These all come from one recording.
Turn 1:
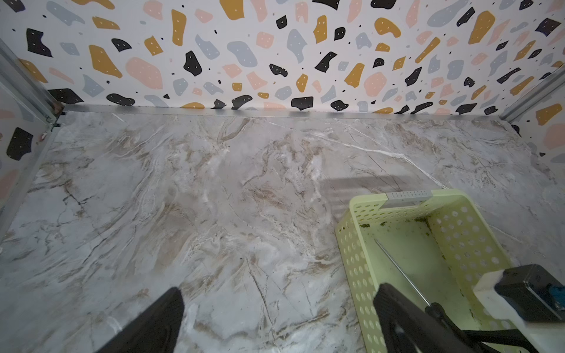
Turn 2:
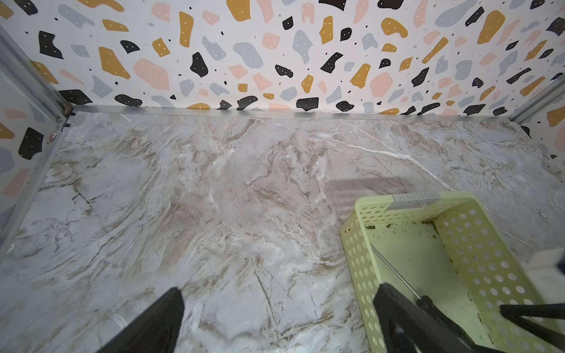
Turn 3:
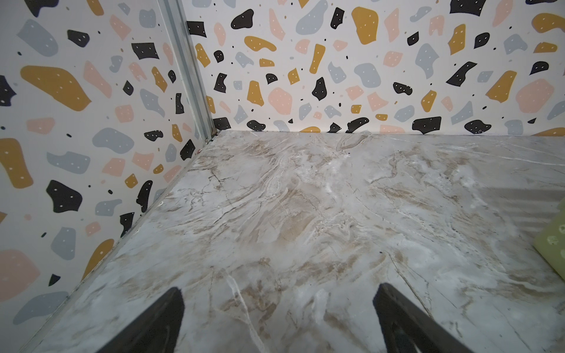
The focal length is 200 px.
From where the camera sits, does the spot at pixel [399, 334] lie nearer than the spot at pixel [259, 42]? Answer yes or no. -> Yes.
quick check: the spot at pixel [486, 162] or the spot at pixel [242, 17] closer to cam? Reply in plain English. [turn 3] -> Of the spot at pixel [486, 162] and the spot at pixel [242, 17], the camera is closer to the spot at pixel [486, 162].
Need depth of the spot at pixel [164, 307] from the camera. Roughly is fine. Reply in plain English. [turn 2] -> In camera coordinates, the spot at pixel [164, 307] has a depth of 78 mm.
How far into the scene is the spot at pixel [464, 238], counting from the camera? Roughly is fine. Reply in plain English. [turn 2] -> The distance from the camera to the spot at pixel [464, 238] is 320 mm.
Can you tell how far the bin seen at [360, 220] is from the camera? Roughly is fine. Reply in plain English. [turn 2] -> In camera coordinates, the bin seen at [360, 220] has a depth of 264 mm.
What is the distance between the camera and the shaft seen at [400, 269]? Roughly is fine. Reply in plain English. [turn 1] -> The depth at the shaft seen at [400, 269] is 321 mm.
